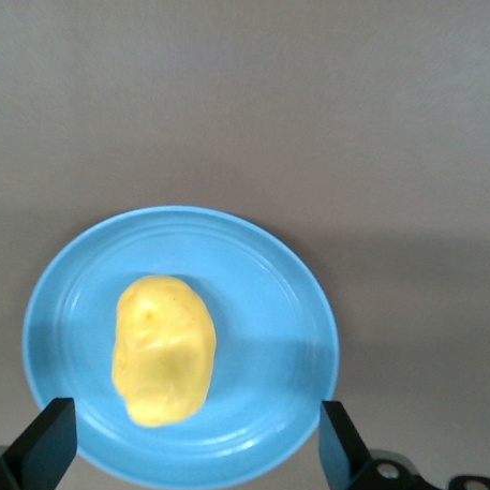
What's the approach distance from the fingertips to the blue plate @ [277, 356]?
Approx. 10.5 centimeters.
does the gripper need to shift left to line up with the blue plate @ [277, 356]
(yes/no)
No.
